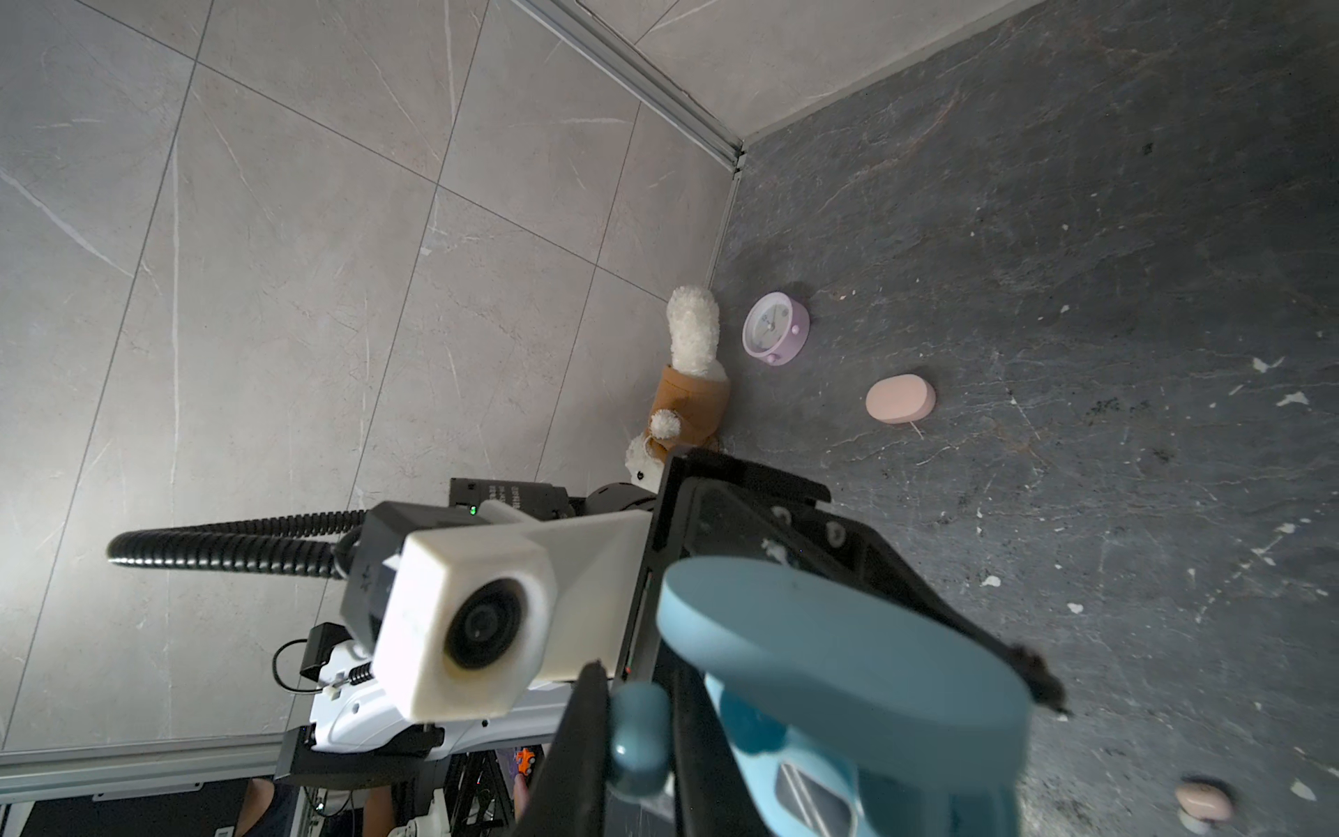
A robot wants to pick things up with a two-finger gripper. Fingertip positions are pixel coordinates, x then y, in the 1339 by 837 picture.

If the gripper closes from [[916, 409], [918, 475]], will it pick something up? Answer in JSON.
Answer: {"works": false, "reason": "finger_hits_object"}

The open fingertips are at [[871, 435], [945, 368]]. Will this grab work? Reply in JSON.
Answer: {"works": true}

